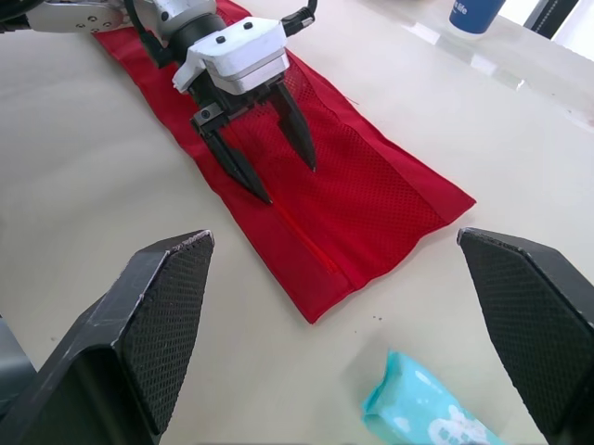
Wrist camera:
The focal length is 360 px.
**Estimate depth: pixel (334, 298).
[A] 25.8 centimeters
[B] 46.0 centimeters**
[A] 25.8 centimeters

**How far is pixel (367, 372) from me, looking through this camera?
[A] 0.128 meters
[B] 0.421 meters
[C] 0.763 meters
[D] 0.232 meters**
[D] 0.232 meters

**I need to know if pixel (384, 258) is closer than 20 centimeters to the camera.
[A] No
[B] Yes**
[A] No

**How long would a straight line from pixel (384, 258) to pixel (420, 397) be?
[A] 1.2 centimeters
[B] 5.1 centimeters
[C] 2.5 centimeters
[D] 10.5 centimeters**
[D] 10.5 centimeters

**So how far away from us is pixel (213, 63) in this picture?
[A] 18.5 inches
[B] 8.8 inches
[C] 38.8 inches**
[B] 8.8 inches

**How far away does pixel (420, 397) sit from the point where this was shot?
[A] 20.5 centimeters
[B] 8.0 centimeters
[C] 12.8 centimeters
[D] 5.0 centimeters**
[A] 20.5 centimeters

